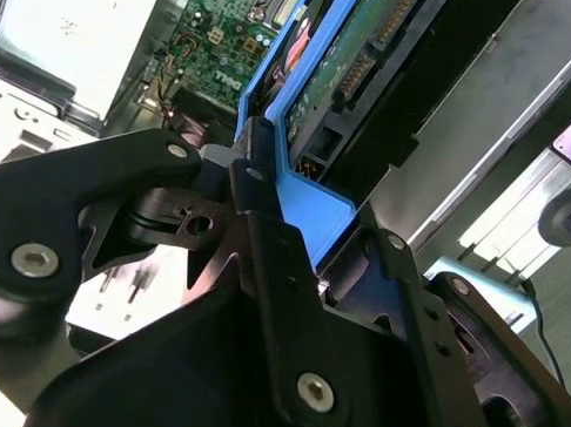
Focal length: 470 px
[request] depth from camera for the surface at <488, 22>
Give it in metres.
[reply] approx. 0.119 metres
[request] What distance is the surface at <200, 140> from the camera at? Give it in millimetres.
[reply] approx. 351 millimetres
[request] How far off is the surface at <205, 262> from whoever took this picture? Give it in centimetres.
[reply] approx. 11.1 centimetres
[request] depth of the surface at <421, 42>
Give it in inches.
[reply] approx. 4.8 inches
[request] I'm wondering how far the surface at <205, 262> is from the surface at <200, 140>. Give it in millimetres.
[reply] approx. 253 millimetres
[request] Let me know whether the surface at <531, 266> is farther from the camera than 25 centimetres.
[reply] yes
